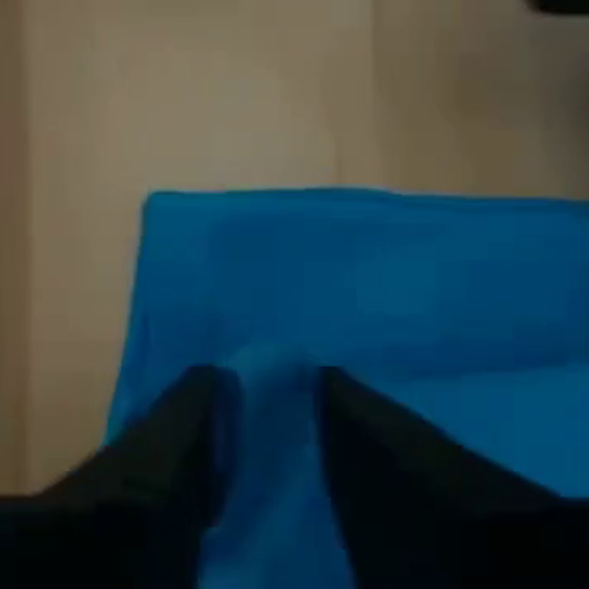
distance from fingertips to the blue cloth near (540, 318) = 94 millimetres
